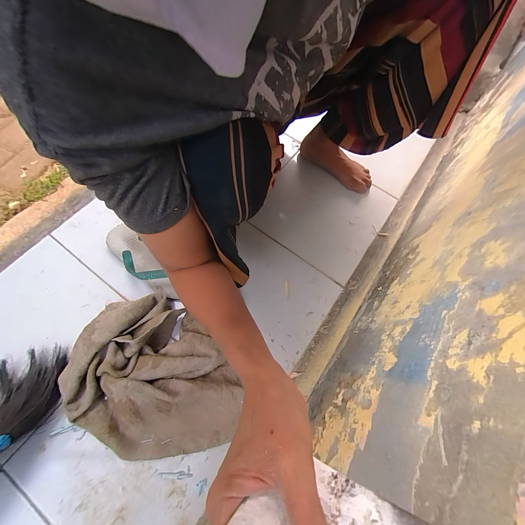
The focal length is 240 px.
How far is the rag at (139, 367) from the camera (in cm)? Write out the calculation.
Edge pixels: (58, 383), (241, 383)
Actual size ~ 31.0 cm
Size in pixels = 241 - 58 = 183 px
Depth = focal length * actual size / size in pixels = 240 * 31.0 / 183 = 40.7 cm
